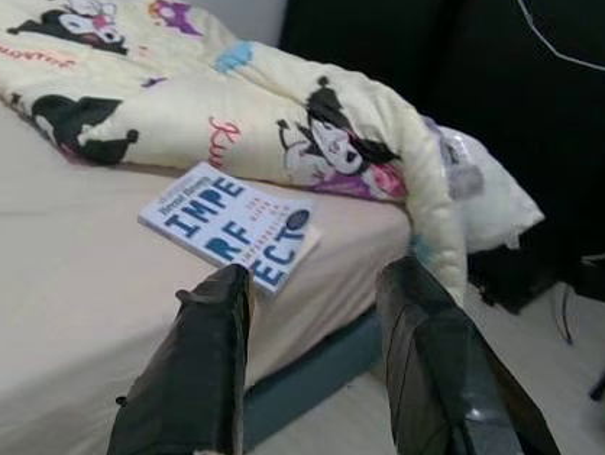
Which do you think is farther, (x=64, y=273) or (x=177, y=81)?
(x=177, y=81)

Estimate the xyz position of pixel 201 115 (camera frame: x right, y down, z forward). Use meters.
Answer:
(-0.134, -0.149, 0.771)

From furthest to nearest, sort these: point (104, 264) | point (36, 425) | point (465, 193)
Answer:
point (465, 193), point (104, 264), point (36, 425)

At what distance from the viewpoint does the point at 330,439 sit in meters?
1.028

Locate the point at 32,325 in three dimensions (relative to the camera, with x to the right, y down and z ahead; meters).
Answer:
(-0.247, 0.089, 0.522)

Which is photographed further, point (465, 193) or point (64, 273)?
point (465, 193)

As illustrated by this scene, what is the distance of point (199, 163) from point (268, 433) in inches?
18.40

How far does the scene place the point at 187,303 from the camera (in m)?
0.088

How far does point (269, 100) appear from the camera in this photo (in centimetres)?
84.4

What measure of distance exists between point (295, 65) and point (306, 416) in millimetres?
604

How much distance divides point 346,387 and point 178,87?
650 millimetres

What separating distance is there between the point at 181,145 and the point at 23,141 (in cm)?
21.4

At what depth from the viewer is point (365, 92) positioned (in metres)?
0.894

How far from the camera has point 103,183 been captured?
72.3cm

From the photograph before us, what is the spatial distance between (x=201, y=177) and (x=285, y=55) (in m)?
0.305

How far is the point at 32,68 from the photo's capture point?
0.851 metres

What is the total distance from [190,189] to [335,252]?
8.01 inches

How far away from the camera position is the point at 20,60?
2.837 ft

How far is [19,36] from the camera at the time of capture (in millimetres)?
915

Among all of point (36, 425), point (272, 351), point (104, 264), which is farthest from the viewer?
point (272, 351)

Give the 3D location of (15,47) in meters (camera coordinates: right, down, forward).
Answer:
(-0.453, -0.284, 0.889)

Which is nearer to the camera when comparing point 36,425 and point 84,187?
point 36,425

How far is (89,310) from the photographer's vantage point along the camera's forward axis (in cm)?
55.5
